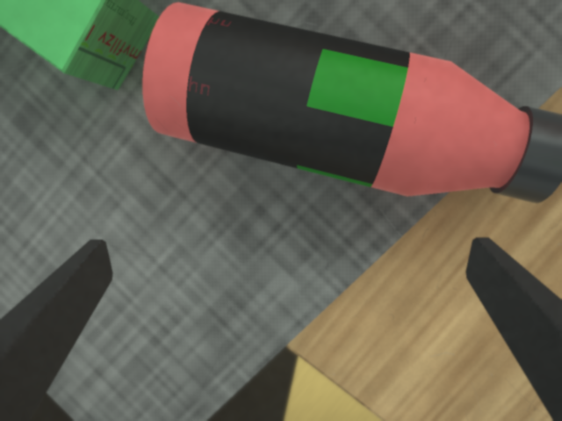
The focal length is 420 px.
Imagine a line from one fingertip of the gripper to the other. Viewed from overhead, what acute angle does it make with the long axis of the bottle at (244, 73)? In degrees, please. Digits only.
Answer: 14
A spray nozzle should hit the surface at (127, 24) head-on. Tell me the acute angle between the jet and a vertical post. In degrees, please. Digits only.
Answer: 90
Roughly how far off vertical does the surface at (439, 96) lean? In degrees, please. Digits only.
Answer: 69
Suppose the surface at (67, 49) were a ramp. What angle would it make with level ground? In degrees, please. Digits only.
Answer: 1
